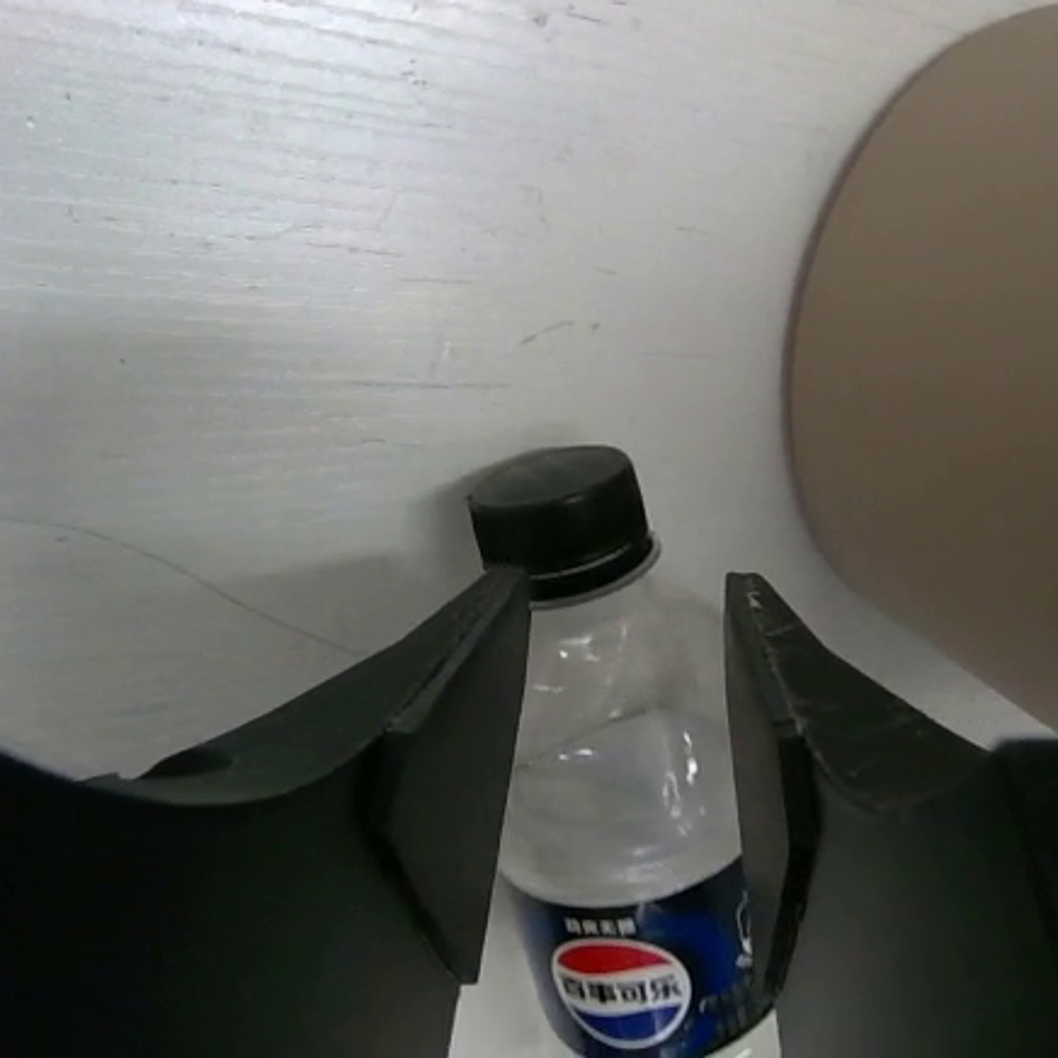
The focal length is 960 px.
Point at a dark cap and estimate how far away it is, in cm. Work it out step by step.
Pixel: (559, 513)
Opposite edges: (478, 546), (641, 499)
Span in the image = √((641 - 478)² + (546 - 499)²) = 170 px
Physical span ≈ 2.9 cm
Distance = focal length · physical span / span in the image = 960 · 2.9 / 170 = 16.4 cm
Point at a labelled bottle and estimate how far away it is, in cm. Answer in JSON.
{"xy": [622, 874], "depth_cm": 16.3}
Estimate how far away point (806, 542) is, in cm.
22.8
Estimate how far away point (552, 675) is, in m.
0.164
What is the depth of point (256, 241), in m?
0.150
